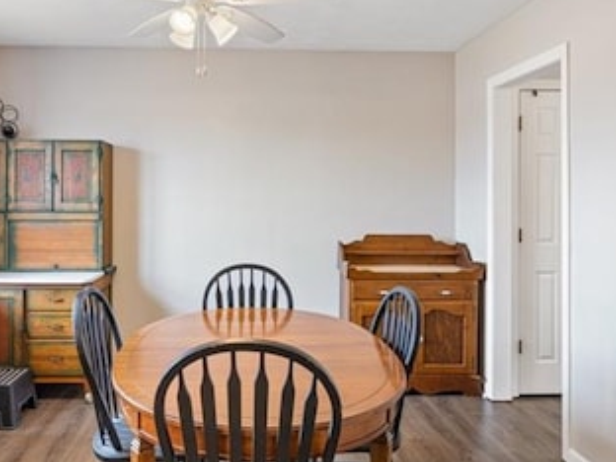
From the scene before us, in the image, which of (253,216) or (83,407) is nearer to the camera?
(83,407)

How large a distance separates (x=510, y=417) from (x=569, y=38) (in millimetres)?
2243

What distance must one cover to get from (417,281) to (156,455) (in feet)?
8.11

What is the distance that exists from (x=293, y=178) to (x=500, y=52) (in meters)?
1.67

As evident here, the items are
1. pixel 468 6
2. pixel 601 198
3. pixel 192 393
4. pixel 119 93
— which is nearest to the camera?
pixel 192 393

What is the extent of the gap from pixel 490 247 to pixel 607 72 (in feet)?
4.81

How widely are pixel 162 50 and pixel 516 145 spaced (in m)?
2.64

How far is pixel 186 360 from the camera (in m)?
1.36

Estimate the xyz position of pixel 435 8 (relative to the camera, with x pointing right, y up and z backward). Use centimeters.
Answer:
(75, 134, -339)

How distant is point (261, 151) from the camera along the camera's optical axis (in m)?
4.25

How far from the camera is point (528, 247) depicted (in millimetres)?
3895

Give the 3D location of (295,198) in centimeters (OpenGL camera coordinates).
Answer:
(-11, 26, -430)

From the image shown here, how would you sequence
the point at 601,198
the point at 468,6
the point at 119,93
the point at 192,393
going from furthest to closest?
the point at 119,93, the point at 468,6, the point at 601,198, the point at 192,393

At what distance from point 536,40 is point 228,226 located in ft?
7.87

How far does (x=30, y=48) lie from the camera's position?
4.02m

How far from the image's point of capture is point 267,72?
425 centimetres

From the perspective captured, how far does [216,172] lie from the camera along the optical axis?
4.22 metres

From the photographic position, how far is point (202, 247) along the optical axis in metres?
4.23

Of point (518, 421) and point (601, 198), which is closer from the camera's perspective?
point (601, 198)

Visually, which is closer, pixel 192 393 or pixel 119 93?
pixel 192 393

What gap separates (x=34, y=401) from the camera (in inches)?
137

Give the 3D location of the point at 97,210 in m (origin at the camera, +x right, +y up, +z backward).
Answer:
(-1.49, 0.15, -3.81)

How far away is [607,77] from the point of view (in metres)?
2.65
